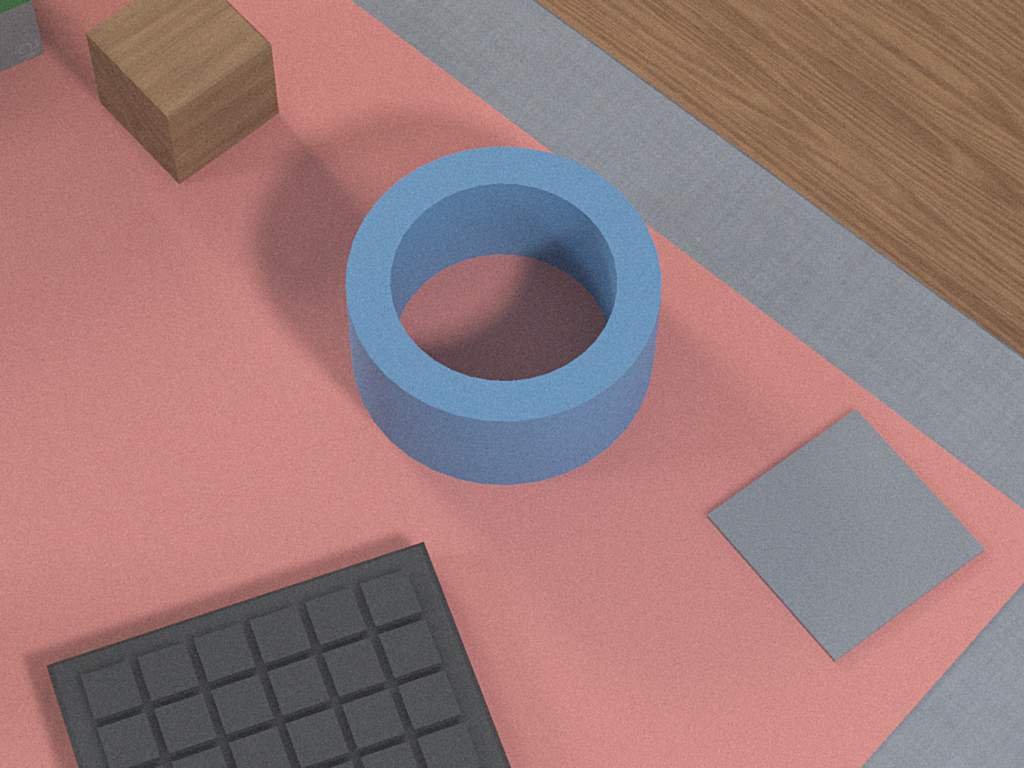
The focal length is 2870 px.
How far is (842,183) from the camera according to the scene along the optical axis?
79.52 inches

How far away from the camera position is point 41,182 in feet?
3.387

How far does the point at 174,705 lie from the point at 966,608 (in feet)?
0.867

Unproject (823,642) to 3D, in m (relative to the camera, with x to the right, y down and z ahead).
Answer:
(0.103, 0.086, 0.951)

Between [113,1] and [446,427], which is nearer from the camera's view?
[446,427]

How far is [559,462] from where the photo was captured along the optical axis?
971 millimetres

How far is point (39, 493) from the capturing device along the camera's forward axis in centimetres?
97.5

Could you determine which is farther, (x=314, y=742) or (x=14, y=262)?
(x=14, y=262)

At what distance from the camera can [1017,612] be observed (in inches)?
37.79

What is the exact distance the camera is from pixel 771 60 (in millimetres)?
2067

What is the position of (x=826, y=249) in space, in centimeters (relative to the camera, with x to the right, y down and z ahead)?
(11.2, -4.8, 102.4)

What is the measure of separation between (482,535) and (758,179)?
0.173 m

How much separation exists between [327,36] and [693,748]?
306 millimetres

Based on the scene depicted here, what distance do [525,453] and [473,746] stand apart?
0.103 meters

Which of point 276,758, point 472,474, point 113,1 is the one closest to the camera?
point 276,758

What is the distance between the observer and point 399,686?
926 millimetres

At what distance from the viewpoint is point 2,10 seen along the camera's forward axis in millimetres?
1024
